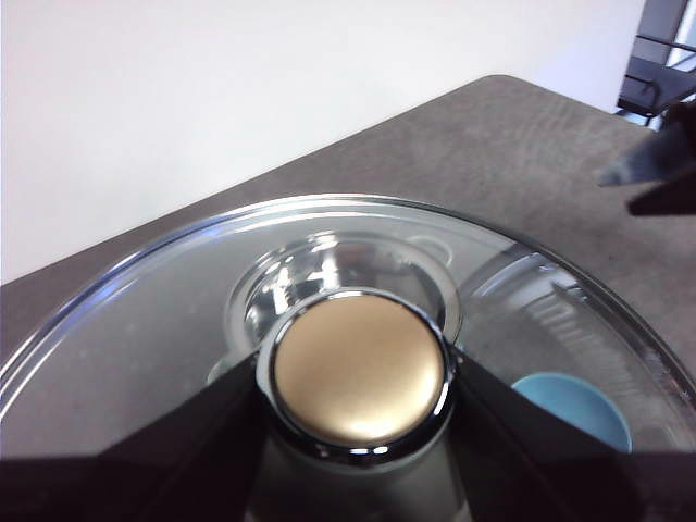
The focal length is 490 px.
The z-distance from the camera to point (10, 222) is 700 mm.
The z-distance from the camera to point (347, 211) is 263 mm.
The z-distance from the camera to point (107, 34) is 640 mm.
